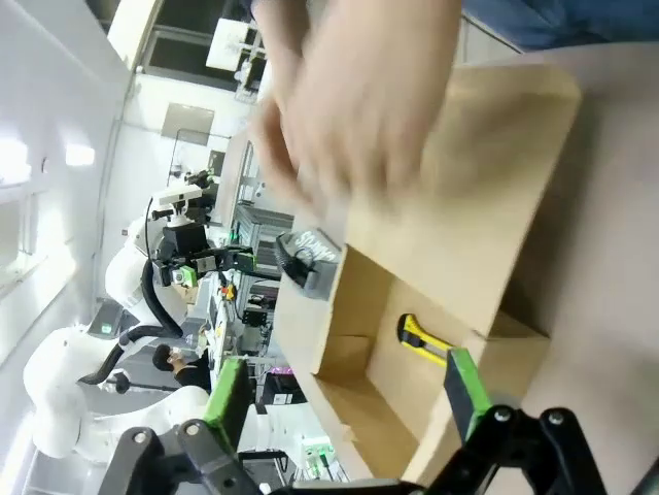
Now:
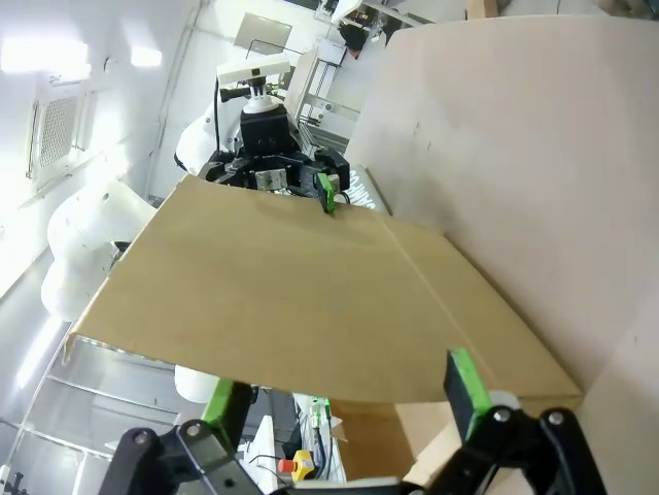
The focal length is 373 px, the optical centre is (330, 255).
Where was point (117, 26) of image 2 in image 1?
[51, 125]
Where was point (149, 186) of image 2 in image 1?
[96, 288]
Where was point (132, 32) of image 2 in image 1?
[65, 131]
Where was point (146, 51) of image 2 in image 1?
[80, 149]
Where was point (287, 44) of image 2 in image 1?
[212, 130]
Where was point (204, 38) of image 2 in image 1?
[132, 132]
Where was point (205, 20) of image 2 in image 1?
[131, 113]
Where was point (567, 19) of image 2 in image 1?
[468, 66]
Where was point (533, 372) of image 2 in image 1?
[498, 324]
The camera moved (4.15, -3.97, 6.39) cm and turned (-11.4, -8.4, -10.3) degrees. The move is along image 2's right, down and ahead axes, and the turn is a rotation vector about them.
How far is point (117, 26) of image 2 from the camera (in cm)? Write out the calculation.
In image 1: (51, 125)
Lens distortion: too large to triangulate
Depth by eye ~ 245.0 cm
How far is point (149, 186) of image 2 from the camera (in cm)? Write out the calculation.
In image 1: (96, 288)
Lens distortion: too large to triangulate
Depth by eye ~ 541.5 cm
